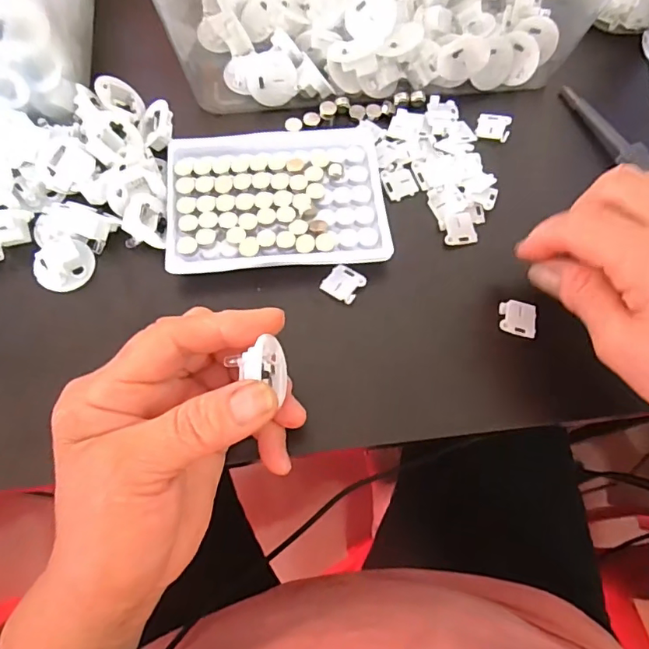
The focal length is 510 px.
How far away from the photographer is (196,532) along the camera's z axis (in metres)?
0.234

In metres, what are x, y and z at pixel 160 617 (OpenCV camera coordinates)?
(-0.148, 0.265, 0.460)

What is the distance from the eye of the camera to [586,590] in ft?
1.435

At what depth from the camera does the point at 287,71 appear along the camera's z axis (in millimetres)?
339

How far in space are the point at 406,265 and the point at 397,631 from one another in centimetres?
20.2

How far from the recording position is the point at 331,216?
12.07 inches

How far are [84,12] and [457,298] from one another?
12.57 inches

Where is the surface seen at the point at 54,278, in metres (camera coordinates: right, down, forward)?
(-0.154, -0.026, 0.291)

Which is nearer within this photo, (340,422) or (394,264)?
(340,422)

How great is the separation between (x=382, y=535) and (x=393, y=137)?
1.211ft

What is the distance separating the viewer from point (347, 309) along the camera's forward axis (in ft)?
0.975

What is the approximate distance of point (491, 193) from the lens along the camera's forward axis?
324 millimetres

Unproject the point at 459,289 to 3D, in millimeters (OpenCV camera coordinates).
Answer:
(82, -21, 309)

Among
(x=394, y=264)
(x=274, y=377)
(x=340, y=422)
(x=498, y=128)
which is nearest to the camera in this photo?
(x=274, y=377)

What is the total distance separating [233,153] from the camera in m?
0.324

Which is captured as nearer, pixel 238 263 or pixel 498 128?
pixel 238 263

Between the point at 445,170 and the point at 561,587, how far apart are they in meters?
0.375

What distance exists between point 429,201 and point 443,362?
10.4cm

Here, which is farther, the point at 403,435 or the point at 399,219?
the point at 399,219

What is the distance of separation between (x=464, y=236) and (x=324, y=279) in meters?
0.091

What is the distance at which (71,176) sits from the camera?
0.300 metres

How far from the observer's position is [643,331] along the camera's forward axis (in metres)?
0.208

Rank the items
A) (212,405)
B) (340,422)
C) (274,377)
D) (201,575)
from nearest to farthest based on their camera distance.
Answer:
(212,405) < (274,377) < (340,422) < (201,575)
